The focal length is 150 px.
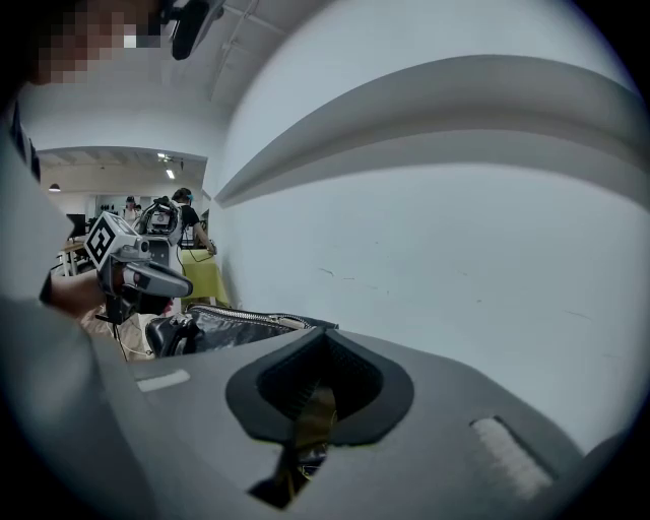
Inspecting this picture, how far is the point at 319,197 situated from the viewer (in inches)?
22.34

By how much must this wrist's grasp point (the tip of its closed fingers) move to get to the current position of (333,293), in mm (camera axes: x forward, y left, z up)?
(423, -37, -77)

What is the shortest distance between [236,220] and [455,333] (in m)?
1.69

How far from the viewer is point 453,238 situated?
0.915ft

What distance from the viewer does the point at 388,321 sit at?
15.27 inches

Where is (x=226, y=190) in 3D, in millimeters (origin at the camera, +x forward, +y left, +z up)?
(1322, 984, 661)

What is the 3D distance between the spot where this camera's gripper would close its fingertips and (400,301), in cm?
33.7

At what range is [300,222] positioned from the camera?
654mm

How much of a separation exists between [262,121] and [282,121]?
32.3cm

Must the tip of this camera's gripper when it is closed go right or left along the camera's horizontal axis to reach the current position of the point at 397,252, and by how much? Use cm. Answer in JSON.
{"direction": "right", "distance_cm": 19.4}

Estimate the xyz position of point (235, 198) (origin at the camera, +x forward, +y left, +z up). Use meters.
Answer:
(1.416, 0.938, 0.602)

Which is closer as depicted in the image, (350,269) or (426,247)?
(426,247)

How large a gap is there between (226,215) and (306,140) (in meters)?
1.63

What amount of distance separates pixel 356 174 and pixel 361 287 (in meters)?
0.36

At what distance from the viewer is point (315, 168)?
1.898 ft

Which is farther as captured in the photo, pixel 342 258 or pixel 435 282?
pixel 342 258

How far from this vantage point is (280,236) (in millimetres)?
772

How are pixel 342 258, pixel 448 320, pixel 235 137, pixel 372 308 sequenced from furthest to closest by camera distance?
pixel 235 137, pixel 342 258, pixel 372 308, pixel 448 320

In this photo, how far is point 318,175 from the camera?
568 millimetres

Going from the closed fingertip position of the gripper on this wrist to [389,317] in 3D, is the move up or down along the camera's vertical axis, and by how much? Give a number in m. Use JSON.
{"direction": "down", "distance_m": 0.115}

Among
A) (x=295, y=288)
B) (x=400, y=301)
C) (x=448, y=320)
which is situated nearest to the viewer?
(x=448, y=320)

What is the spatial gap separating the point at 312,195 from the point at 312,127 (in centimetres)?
25.3

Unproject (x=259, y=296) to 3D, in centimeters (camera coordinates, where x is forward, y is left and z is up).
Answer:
(100.3, 45.5, -27.9)

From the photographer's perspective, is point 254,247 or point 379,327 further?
point 254,247

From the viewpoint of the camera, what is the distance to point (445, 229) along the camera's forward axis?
0.29 meters

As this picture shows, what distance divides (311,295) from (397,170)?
531 millimetres

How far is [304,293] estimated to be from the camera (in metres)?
0.65
